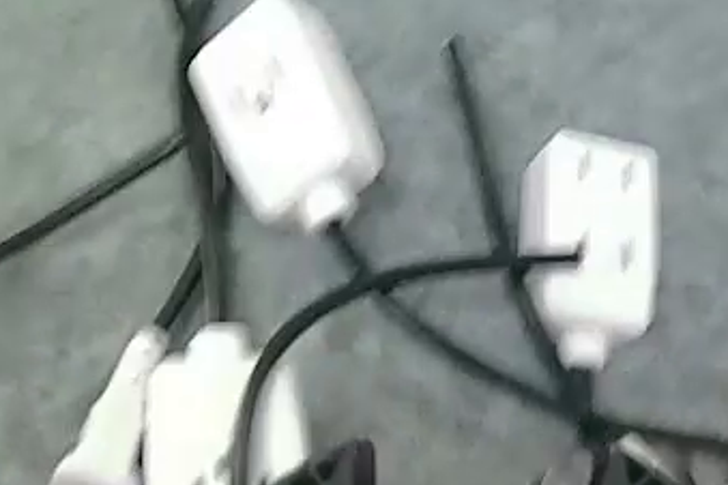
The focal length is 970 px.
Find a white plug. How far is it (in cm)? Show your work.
Position in the image: (591, 187)
Edges: (589, 134), (589, 368)
Apparent size = 368 - 134 = 234 px
True size ~ 6.0 cm
Depth = focal length * true size / apparent size = 970 * 6.0 / 234 = 24.9 cm
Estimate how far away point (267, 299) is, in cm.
22.0
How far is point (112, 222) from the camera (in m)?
0.220
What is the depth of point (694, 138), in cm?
29.5
